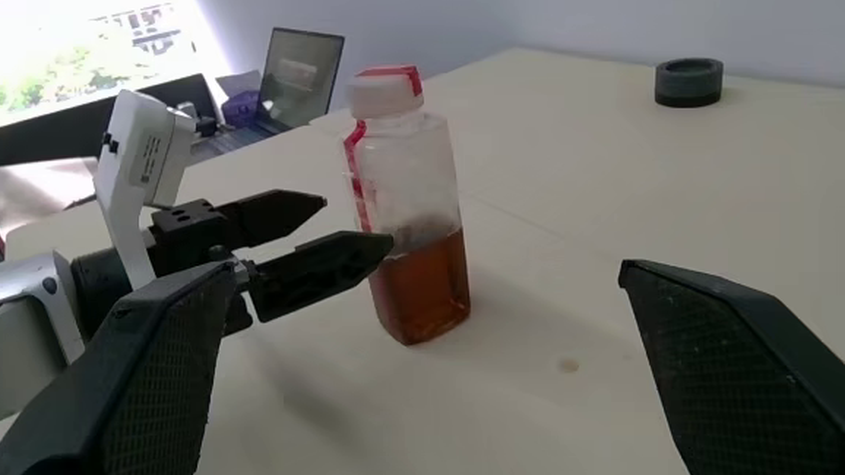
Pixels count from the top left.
(1) Is the drink less than 3 cm in width?
Solution: No.
(2) To get to the drink, does the bottle need to travel up or down in the frame?
Solution: down
(3) Check this for me: is the bottle narrower than 8 cm?
Solution: Yes.
